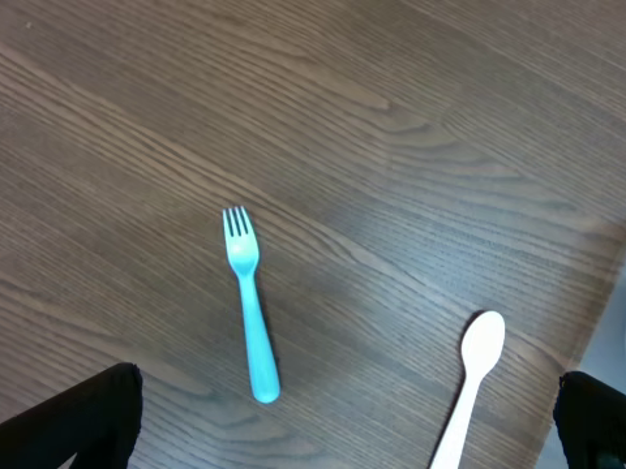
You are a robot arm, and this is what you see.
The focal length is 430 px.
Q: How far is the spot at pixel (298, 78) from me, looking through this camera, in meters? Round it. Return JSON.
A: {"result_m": 0.37}
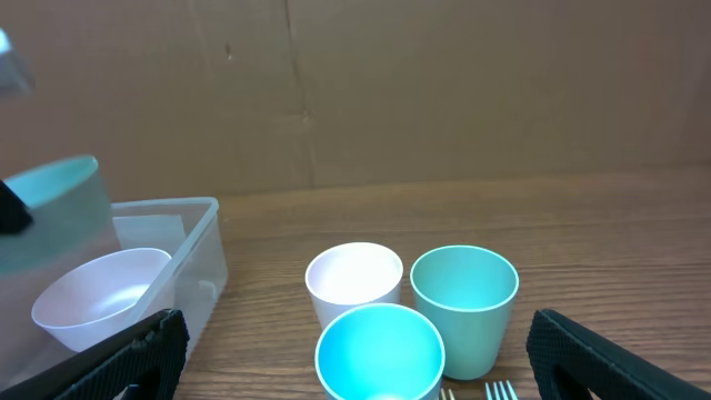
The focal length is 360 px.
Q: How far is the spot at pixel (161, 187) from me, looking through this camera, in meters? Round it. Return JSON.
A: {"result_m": 0.65}
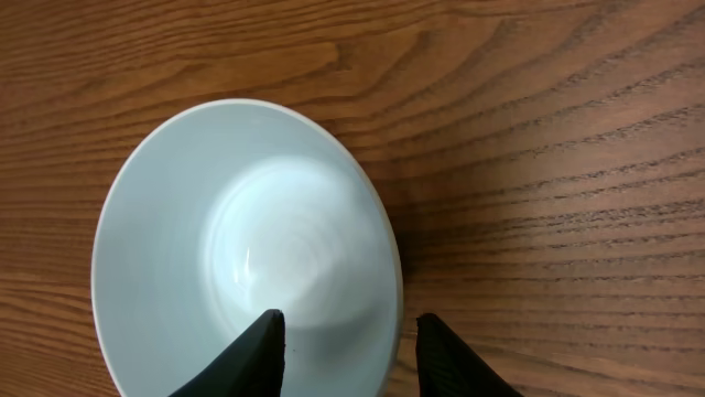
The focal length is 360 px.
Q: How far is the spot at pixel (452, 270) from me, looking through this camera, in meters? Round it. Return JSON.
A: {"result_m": 0.13}
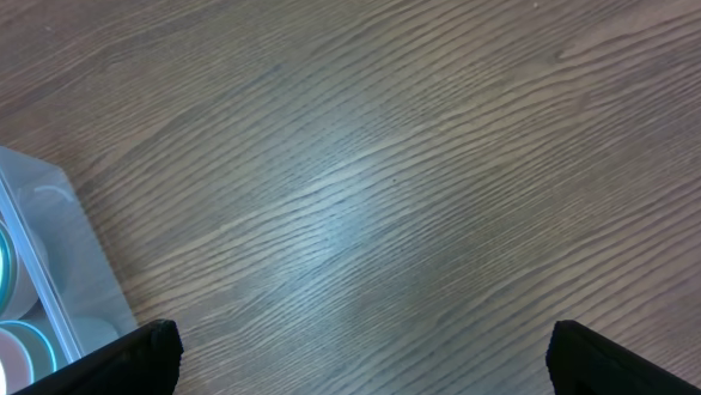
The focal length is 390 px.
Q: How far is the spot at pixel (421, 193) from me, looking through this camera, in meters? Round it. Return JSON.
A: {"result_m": 0.36}
